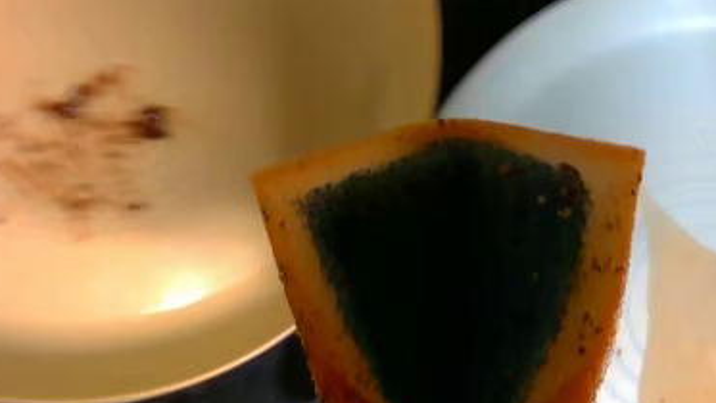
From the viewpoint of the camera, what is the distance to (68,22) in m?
0.17

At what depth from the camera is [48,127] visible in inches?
6.93

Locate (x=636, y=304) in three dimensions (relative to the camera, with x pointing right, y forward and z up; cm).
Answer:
(7.8, 16.5, -2.9)

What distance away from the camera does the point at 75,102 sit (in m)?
0.18

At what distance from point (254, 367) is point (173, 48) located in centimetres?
9.1

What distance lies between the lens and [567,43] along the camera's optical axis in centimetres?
16.3

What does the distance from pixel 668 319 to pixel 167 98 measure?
0.15m

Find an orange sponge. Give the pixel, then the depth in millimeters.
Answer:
[457,265], 81 millimeters

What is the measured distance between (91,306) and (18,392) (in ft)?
0.09

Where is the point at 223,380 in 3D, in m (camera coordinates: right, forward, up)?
(-0.038, 0.188, -0.052)

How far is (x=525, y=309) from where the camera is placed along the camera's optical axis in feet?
0.26

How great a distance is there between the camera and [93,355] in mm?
179

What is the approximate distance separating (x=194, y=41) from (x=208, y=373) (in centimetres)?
8.9

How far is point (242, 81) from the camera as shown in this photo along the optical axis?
175mm

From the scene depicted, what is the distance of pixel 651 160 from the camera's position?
0.16m
